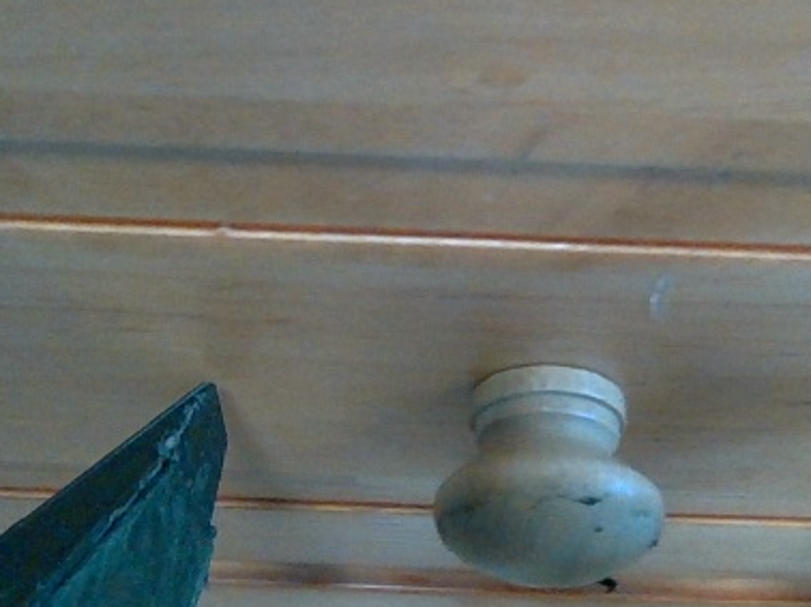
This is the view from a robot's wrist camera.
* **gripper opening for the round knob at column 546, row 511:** 20 mm
